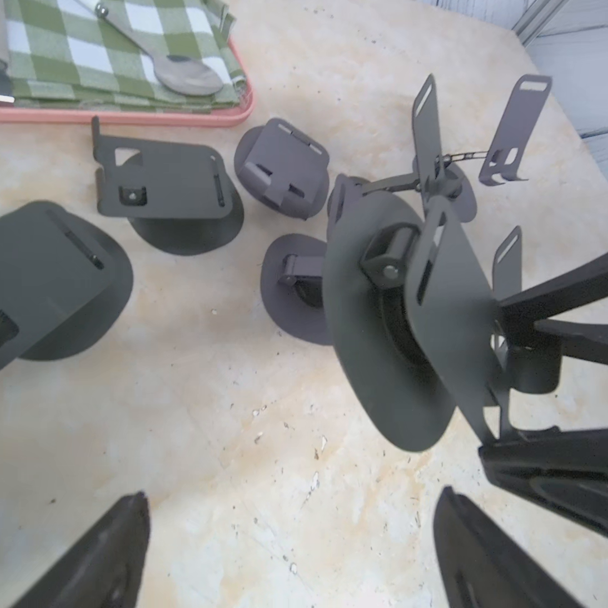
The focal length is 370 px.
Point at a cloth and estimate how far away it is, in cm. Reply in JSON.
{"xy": [79, 64], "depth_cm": 24.4}
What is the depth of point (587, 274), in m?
0.125
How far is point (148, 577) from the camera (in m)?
0.172
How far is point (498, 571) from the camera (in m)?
0.067
